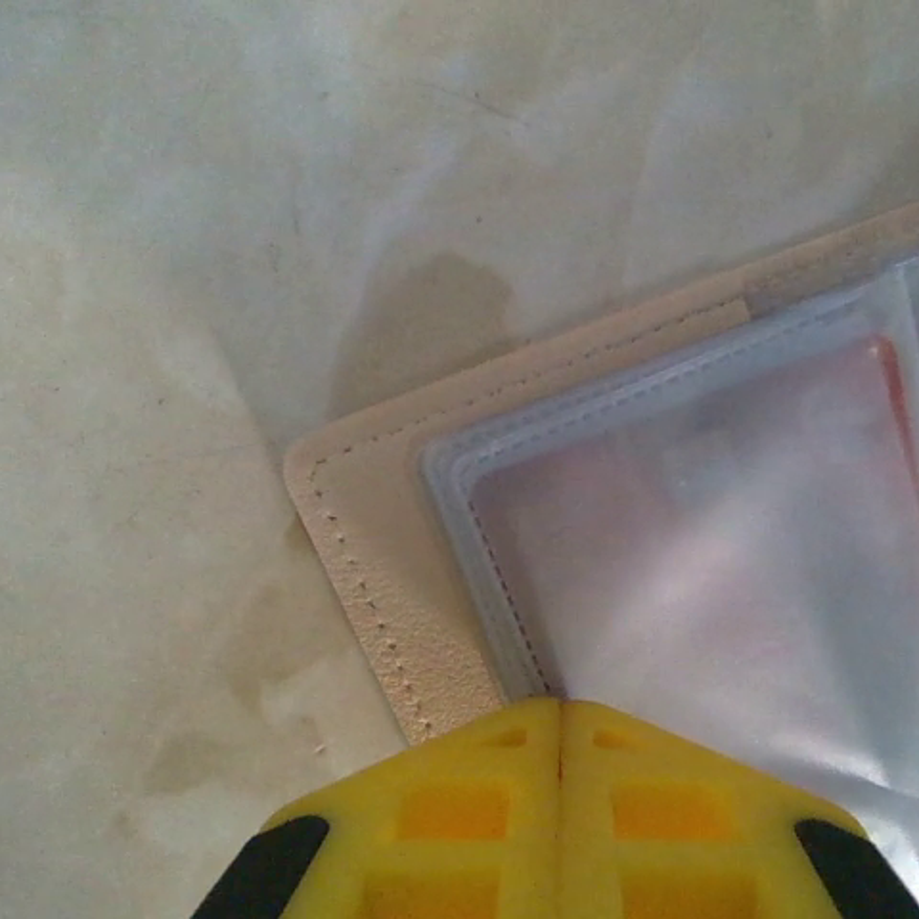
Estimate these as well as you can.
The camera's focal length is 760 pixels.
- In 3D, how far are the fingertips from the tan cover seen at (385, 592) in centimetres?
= 2.9
